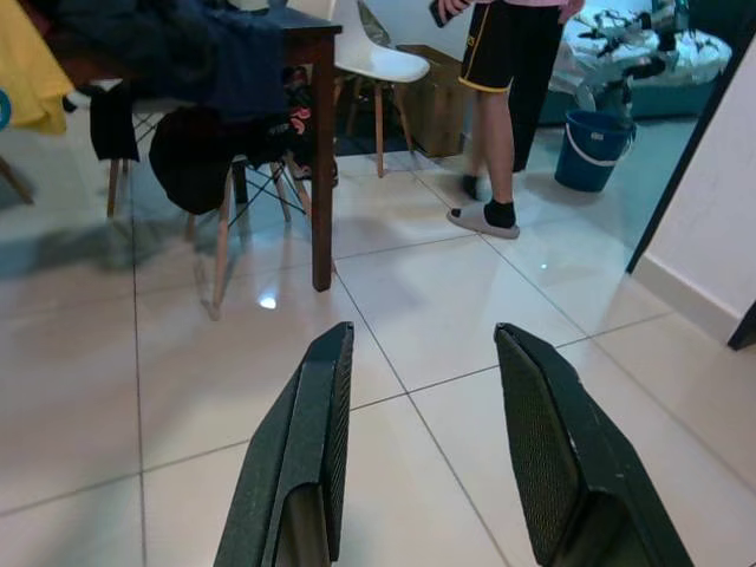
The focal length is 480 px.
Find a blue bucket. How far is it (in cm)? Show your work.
Position in the image: (588, 151)
Edges: (562, 145), (620, 158)
Span in the image = √((620 - 562)² + (158 - 145)²) = 59 px
Actual span ≈ 22.0 cm
Depth = focal length · actual span / span in the image = 480 · 22.0 / 59 = 179.0 cm
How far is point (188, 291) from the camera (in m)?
1.20
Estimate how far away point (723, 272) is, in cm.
115.9
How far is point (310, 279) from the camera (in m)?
1.29
